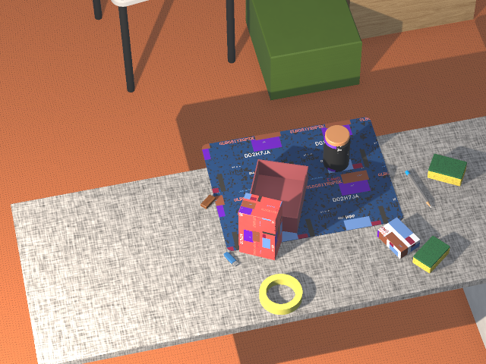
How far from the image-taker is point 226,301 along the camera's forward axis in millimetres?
4035

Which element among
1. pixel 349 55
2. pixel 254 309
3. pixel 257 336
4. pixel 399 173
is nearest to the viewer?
pixel 254 309

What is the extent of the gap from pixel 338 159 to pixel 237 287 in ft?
1.515

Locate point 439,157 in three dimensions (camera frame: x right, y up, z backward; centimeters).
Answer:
(53.1, 6.7, -426.8)

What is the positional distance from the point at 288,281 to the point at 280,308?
8.5cm

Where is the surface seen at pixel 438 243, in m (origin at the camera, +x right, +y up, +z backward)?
(0.508, -0.159, -4.101)

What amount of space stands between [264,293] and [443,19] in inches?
80.10

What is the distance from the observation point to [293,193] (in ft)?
13.907

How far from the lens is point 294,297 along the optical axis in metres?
4.010

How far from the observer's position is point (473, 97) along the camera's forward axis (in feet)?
18.172

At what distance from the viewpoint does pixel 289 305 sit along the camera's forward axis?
3.995 meters

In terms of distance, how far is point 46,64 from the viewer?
566.1cm

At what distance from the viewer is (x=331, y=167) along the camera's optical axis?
4269 mm

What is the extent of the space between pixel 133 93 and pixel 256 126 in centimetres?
46.0

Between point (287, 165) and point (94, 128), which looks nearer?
point (287, 165)

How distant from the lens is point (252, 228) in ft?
13.212

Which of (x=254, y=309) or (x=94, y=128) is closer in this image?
(x=254, y=309)
